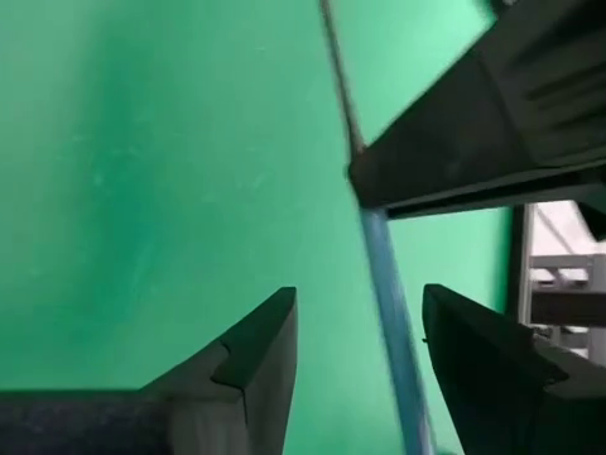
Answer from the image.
<question>Quick one: depth of the spot at pixel 278,145?</question>
<answer>about 22.3 cm</answer>
<question>Give me the depth of the spot at pixel 150,135.</question>
<answer>about 17.4 cm</answer>
<question>Give the 3D distance separating the spot at pixel 418,33 and the spot at pixel 150,135.</question>
<answer>about 25.6 cm</answer>
<question>Compute the depth of the spot at pixel 67,250 in camera coordinates.</question>
<answer>about 15.1 cm</answer>
